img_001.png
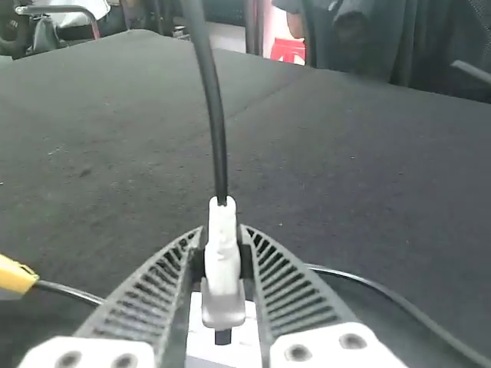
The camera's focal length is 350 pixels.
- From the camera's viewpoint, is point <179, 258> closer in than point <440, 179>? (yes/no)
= Yes.
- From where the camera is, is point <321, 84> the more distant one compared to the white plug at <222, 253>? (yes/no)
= Yes.
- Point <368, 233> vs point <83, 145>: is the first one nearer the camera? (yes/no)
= Yes.
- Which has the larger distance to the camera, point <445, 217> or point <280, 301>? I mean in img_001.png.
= point <445, 217>
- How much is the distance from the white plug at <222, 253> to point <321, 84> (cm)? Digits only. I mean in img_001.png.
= 30.9
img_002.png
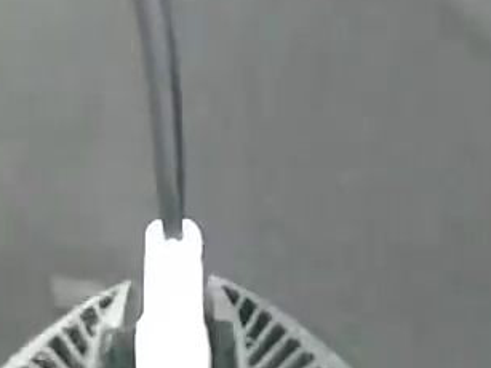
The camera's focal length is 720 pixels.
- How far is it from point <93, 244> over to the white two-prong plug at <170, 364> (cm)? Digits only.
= 11.7
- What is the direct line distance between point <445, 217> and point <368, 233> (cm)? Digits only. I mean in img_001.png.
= 5.3
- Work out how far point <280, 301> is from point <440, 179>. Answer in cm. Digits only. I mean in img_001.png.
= 21.1
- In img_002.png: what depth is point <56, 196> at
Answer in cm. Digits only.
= 23.8
